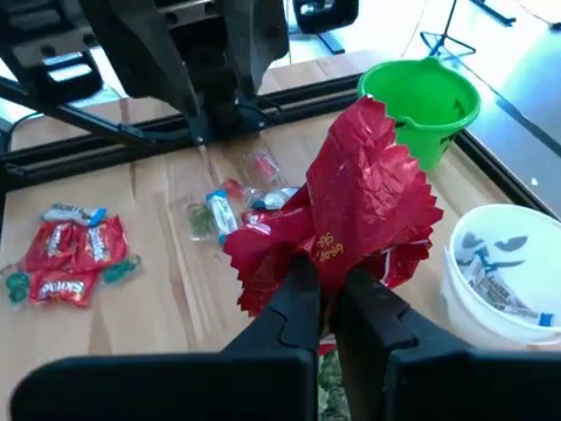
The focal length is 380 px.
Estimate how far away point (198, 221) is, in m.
0.547
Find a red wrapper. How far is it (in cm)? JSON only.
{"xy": [357, 218], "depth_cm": 9.8}
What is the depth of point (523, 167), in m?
1.839
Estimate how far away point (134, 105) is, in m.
0.728
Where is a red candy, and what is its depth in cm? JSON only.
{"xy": [50, 249], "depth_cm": 49.8}
